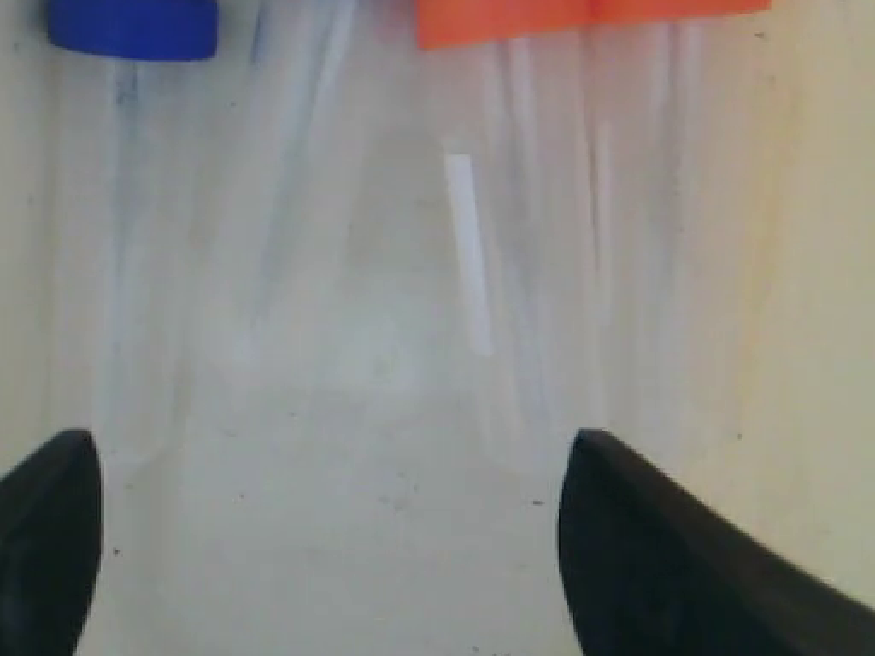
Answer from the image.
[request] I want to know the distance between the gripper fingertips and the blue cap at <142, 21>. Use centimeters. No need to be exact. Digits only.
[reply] 10
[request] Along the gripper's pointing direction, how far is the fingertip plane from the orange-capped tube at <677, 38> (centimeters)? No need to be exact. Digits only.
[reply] 9
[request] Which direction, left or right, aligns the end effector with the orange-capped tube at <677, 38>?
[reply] right
